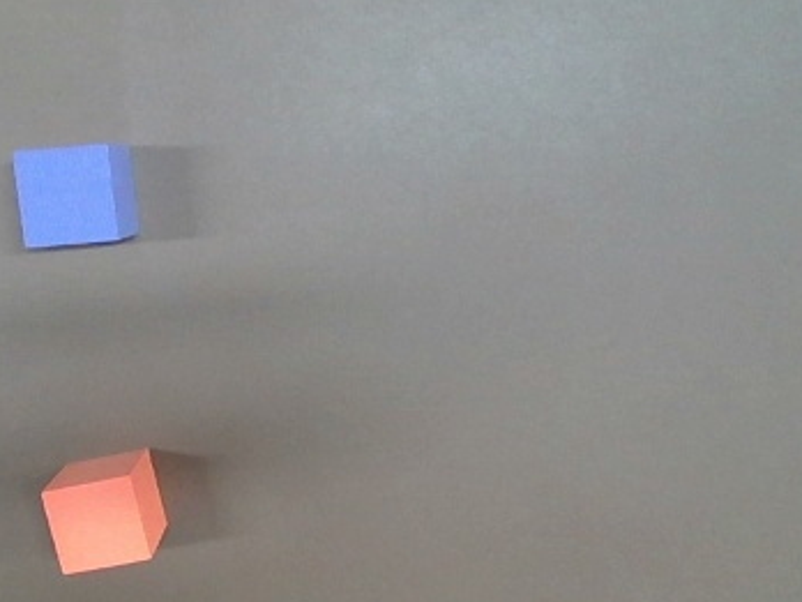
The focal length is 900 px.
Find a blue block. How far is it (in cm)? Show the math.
Pixel: (74, 190)
Opposite edges: (71, 145), (81, 244)
Span in pixels = √((81 − 71)² + (244 − 145)²) = 100 px
Actual span ≈ 6.0 cm
Distance = focal length × actual span ÷ span in pixels = 900 × 6.0 ÷ 100 = 54.0 cm
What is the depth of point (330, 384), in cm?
62.8
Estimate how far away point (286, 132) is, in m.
0.593
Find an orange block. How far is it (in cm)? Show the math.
Pixel: (102, 501)
Opposite edges: (52, 525), (160, 500)
Span in pixels = √((160 − 52)² + (525 − 500)²) = 111 px
Actual span ≈ 7.3 cm
Distance = focal length × actual span ÷ span in pixels = 900 × 7.3 ÷ 111 = 59.2 cm
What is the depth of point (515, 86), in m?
0.583
